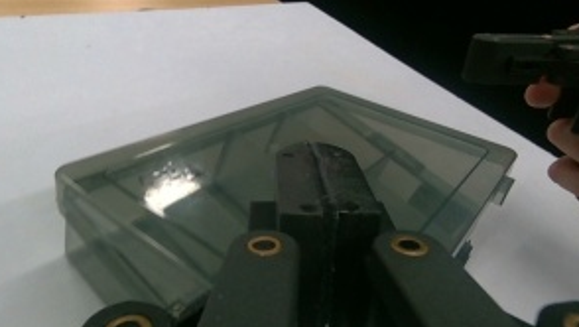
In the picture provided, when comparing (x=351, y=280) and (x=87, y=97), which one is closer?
(x=351, y=280)

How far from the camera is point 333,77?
0.446 meters

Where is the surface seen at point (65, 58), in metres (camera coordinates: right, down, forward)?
(-0.161, -0.076, 0.300)

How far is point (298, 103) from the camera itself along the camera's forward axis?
0.937 feet

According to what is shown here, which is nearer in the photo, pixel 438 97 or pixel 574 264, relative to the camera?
pixel 574 264

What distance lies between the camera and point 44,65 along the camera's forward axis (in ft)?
0.931

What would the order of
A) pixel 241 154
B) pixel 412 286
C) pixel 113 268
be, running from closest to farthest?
pixel 412 286, pixel 113 268, pixel 241 154

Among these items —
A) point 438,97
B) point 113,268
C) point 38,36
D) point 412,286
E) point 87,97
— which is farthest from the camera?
point 438,97

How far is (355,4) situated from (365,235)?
45.37 inches

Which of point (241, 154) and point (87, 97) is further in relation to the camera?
point (87, 97)

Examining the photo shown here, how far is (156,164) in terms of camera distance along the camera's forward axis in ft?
0.639

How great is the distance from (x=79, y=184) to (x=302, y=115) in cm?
15.2

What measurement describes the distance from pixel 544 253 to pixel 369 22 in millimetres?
896

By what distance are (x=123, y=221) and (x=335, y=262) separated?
0.108 metres

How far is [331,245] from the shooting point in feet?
0.264

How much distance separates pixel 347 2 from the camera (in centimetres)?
115.6

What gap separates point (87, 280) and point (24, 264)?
2.7cm

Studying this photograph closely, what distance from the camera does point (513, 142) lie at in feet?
1.594

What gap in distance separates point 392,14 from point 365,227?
1.092 m

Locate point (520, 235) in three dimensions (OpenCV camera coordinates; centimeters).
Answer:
(18.2, 5.7, 34.4)

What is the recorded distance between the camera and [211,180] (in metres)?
0.204

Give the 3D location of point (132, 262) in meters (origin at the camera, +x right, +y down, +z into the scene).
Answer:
(-0.058, 0.037, 0.156)

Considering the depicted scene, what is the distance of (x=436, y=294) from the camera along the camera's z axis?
0.201 feet
